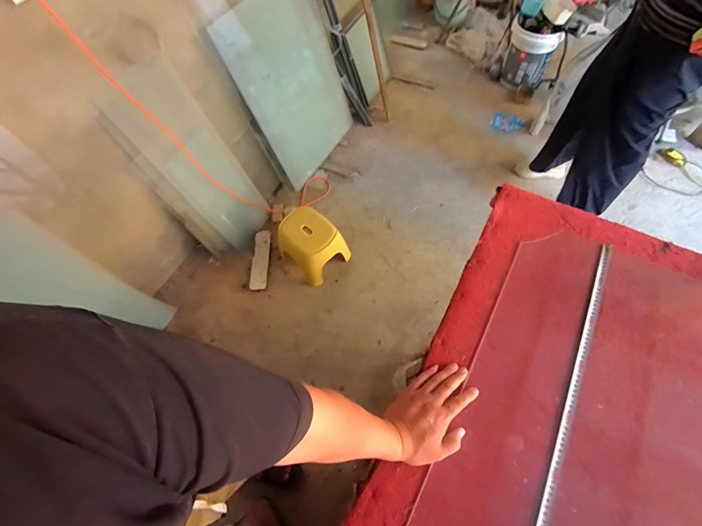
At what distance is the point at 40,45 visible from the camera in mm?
944

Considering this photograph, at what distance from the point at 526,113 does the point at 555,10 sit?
58.7 cm

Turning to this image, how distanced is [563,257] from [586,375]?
256mm

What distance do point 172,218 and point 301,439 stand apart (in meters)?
1.503

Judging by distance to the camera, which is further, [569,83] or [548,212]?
[569,83]

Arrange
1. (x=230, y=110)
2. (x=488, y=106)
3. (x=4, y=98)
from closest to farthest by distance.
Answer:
(x=4, y=98), (x=230, y=110), (x=488, y=106)

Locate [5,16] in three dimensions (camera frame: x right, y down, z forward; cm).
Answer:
(-89.1, -63.6, 87.0)

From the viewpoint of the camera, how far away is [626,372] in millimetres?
617

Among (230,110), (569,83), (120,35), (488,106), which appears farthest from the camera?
(488,106)

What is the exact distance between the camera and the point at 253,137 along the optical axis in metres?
1.896

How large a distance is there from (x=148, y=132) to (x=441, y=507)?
1.482 meters

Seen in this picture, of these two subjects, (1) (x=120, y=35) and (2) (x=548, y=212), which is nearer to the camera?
(2) (x=548, y=212)

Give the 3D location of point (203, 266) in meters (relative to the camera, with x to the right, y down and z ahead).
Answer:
(-0.775, 0.016, 1.750)

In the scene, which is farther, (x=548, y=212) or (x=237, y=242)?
(x=237, y=242)

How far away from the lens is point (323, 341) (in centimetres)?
155.2

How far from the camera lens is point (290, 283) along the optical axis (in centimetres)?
168.3

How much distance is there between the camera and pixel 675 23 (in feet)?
3.317

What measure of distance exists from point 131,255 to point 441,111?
2.031m

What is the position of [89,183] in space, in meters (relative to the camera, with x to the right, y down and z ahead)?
(-1.016, -0.310, 1.300)

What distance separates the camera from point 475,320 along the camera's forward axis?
2.227 ft

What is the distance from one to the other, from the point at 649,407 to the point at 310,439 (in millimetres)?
618

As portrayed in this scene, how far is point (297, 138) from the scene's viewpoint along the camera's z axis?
231.7cm

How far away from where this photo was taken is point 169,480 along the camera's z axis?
0.663 ft
